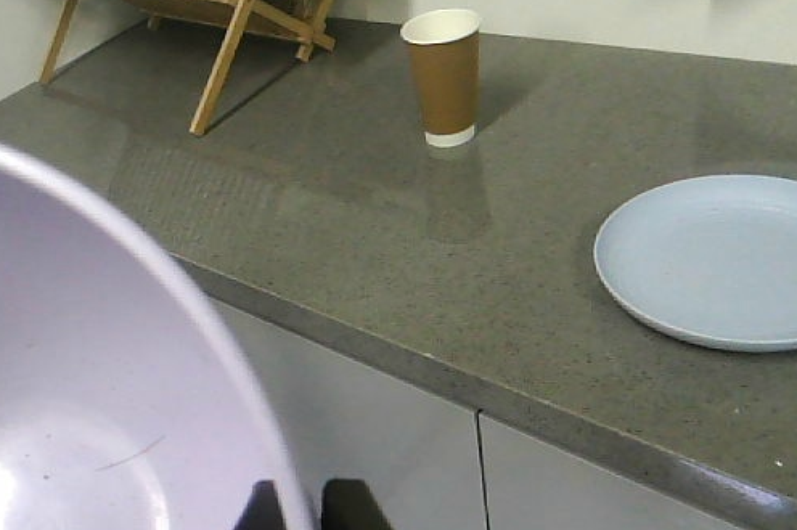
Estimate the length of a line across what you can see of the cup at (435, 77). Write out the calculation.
Physical span ≈ 6.9 cm
Edges: (413, 77), (476, 77)
Span in pixels = 476 - 413 = 63 px
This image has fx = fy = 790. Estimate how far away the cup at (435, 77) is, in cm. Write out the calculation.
Distance from the camera = focal length · physical span / span in pixels = 790 · 6.9 / 63 = 86.5 cm
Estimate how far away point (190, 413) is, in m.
0.154
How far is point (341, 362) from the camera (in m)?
0.795
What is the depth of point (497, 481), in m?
0.745
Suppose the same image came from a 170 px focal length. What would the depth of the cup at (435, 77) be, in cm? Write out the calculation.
Distance from the camera = focal length · physical span / span in pixels = 170 · 6.9 / 63 = 18.6 cm
